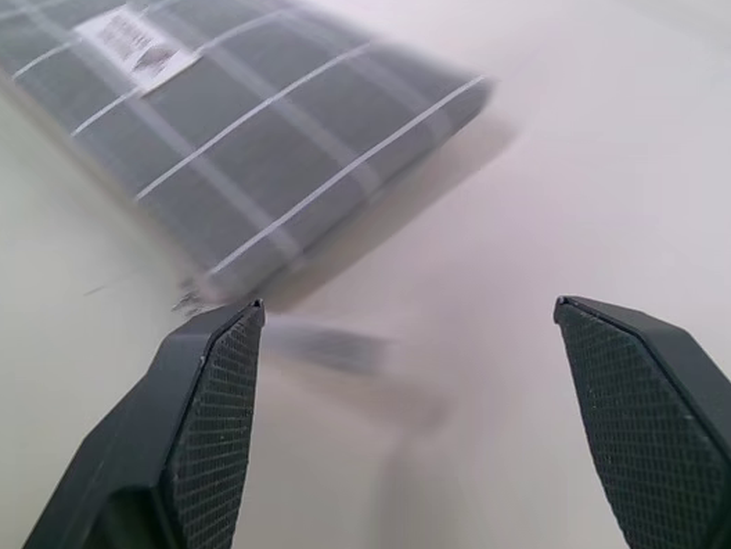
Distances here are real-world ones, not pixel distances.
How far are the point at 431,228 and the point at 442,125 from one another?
35 millimetres

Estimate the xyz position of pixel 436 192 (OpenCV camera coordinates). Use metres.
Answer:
(0.024, -0.028, 0.185)

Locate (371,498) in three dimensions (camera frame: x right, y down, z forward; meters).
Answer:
(0.001, 0.049, 0.120)

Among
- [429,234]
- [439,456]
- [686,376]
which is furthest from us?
[429,234]

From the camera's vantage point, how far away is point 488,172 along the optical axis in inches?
7.52

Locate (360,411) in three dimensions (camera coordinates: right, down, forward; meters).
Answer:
(-0.001, 0.033, 0.133)

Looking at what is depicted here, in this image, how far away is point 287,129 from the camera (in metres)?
0.172

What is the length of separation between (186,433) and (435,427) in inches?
3.12

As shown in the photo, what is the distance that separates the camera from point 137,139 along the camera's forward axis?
17.1cm

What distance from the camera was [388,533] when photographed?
0.115 metres

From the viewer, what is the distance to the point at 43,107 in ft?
0.592

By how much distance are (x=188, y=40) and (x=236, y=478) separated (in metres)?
0.175

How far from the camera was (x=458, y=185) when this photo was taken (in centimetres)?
18.7

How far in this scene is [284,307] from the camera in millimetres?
155

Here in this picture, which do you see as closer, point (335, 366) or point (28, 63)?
point (335, 366)

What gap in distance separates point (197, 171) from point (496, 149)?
105mm

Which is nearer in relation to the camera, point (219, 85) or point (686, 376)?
point (686, 376)

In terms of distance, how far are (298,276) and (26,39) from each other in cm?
14.3

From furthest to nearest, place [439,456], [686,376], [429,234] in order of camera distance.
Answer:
1. [429,234]
2. [439,456]
3. [686,376]

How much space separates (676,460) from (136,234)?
0.525 ft

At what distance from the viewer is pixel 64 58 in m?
0.195

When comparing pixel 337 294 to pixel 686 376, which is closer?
pixel 686 376

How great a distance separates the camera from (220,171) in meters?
0.162
